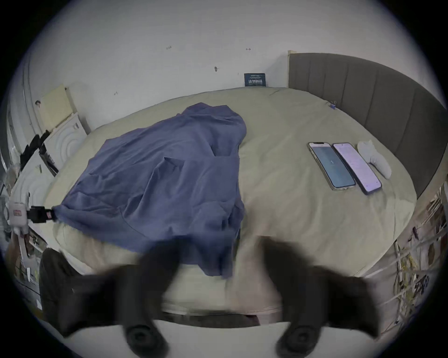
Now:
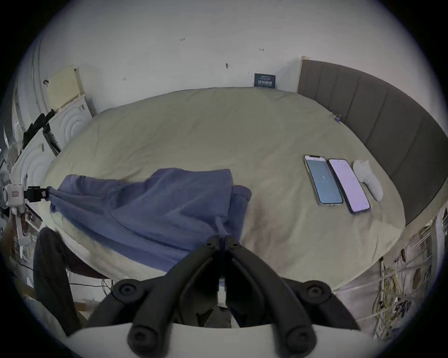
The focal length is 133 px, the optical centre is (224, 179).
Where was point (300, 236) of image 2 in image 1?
[321, 224]
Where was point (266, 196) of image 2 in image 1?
[279, 187]
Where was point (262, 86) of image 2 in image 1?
[252, 85]
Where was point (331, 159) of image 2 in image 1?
[335, 144]
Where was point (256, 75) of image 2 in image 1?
[246, 75]
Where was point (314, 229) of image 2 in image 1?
[333, 214]
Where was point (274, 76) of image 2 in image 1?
[263, 74]
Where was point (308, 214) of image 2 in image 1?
[324, 200]
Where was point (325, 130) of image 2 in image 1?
[323, 118]
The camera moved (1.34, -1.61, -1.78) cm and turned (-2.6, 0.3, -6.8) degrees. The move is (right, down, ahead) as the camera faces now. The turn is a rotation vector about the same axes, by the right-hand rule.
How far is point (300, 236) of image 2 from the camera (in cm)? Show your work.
In image 1: (321, 224)
Lens distortion: too large to triangulate
Depth: about 18.2 cm
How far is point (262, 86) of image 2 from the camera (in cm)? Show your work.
In image 1: (252, 85)
Lens distortion: too large to triangulate
Depth: about 89.8 cm
